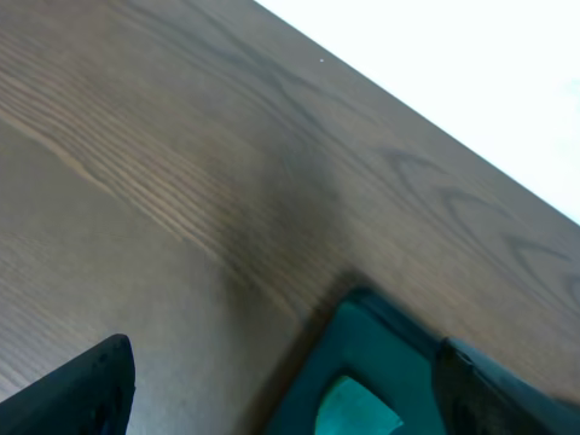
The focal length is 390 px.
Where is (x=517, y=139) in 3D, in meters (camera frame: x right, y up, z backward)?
(0.297, 0.102, -0.513)

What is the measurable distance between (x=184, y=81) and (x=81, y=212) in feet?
0.655

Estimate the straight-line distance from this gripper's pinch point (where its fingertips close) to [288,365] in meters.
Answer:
0.302

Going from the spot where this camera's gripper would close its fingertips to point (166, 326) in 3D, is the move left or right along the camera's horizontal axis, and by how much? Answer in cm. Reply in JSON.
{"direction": "left", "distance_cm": 11.1}

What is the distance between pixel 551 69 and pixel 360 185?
241mm

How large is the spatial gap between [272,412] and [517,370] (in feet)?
0.966

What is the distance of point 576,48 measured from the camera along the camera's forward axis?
405 millimetres

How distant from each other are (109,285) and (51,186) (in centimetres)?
11.5

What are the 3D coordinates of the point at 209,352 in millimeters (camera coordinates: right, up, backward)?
(-74, -124, -360)

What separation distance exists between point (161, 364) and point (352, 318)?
19.2 centimetres

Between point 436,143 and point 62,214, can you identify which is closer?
point 62,214

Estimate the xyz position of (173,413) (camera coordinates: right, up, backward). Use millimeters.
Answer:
(-100, -168, -332)

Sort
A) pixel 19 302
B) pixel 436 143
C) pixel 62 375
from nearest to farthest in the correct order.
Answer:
pixel 62 375 < pixel 19 302 < pixel 436 143

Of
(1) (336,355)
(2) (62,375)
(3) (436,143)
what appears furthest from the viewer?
(3) (436,143)

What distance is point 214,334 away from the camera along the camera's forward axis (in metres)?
0.368

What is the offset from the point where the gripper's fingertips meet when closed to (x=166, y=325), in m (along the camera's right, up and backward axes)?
(-0.112, -0.065, -0.263)

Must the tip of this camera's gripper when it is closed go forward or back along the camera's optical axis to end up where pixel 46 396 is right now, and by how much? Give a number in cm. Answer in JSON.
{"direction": "back", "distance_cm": 3.3}

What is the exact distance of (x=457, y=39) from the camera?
45.7cm

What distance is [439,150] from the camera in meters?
0.554

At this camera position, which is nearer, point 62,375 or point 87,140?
point 62,375

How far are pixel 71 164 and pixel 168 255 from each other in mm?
135

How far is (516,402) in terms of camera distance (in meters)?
0.064

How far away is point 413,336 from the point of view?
0.419 m

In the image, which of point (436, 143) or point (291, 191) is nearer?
point (291, 191)

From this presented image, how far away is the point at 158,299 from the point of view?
0.365 m

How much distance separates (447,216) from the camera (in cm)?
51.0

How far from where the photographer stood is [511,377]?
0.072 meters
